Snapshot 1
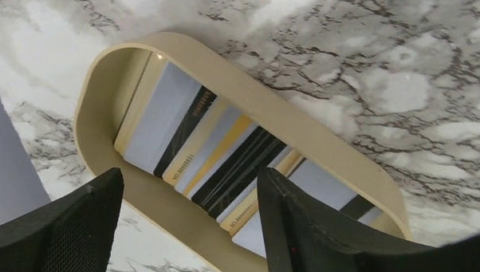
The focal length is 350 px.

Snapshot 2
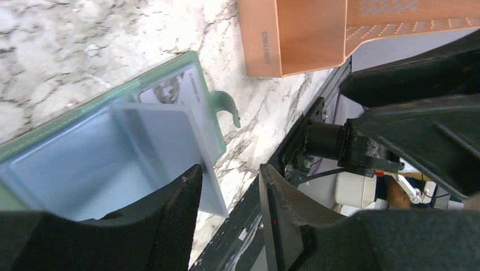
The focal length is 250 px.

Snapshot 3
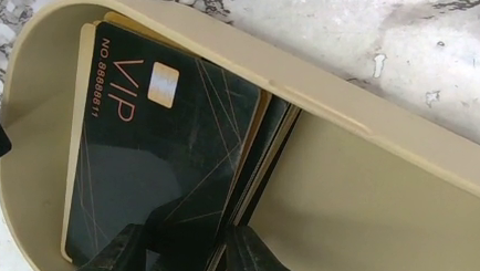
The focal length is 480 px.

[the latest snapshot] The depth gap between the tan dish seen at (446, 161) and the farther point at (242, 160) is 2.5 cm.
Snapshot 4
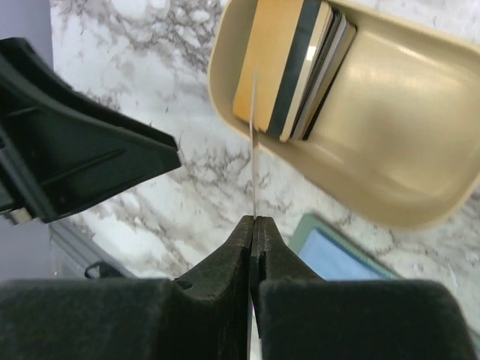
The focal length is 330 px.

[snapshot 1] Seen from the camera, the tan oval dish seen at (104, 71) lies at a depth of 18.2 cm.
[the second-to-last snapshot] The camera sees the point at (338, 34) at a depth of 14.4 cm.
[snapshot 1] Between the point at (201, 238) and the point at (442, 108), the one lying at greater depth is the point at (201, 238).
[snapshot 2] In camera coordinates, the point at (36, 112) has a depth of 12.5 cm.
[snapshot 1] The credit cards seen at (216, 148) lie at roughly 20.0 cm from the camera.
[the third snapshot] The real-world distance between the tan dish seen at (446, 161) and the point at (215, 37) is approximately 6.3 cm.
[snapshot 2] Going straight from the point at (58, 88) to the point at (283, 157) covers 30.4 cm.
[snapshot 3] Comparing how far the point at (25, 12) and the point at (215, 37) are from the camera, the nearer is the point at (215, 37).
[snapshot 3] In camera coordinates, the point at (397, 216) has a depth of 14.7 cm.
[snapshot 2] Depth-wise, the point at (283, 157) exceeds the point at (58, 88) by 25.0 cm.
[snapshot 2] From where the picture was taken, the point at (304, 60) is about 28.4 cm away.
